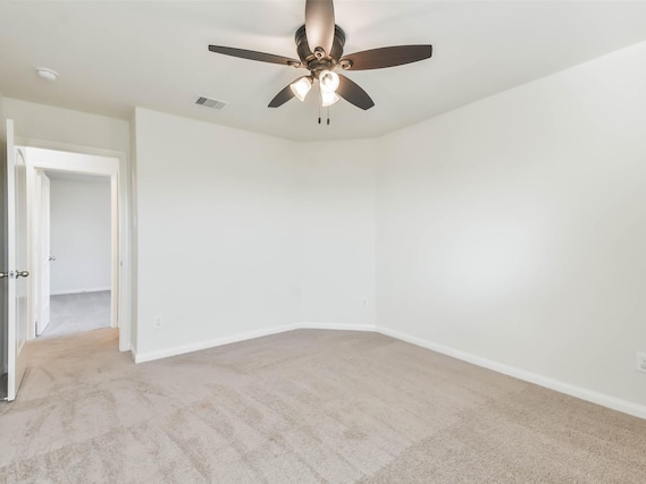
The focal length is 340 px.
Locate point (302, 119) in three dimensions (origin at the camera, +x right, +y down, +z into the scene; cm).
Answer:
(-22, -127, 354)

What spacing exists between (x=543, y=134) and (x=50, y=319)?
21.1ft

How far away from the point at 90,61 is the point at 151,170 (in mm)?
1102

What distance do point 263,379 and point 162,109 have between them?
8.77 ft

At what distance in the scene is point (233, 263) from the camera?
386 centimetres

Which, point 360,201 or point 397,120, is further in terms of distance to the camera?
point 360,201

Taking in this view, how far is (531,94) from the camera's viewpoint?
2.78 metres

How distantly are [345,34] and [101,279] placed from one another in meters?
7.70

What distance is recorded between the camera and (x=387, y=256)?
414cm

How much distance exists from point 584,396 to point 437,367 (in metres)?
1.04

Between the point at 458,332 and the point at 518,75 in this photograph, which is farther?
the point at 458,332

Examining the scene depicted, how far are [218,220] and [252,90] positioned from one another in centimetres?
149

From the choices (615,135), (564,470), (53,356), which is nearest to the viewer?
(564,470)

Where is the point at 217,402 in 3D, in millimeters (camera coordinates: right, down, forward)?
(-758, 1154, 2429)

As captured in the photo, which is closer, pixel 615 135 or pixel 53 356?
pixel 615 135

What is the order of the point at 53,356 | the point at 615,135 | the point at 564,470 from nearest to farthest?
the point at 564,470 < the point at 615,135 < the point at 53,356

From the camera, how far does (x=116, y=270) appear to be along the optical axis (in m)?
4.19

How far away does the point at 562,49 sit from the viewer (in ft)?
7.51

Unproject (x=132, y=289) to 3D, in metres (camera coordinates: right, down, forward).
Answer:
(-1.97, 0.49, 3.48)

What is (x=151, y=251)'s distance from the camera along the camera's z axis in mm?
3316

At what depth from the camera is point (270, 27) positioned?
1985mm

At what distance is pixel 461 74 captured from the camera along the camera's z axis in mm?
2598

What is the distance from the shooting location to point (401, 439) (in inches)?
79.8
